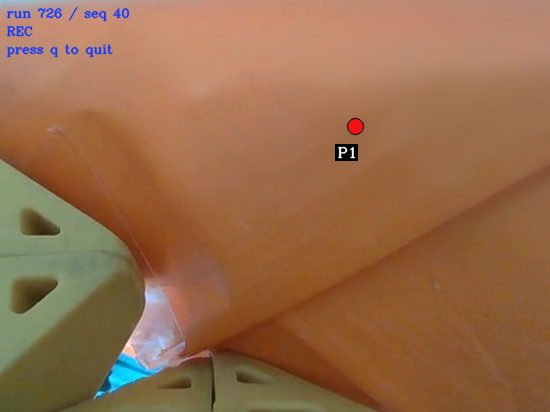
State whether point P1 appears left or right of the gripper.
To bring the tool in line with point P1, nudge it right.

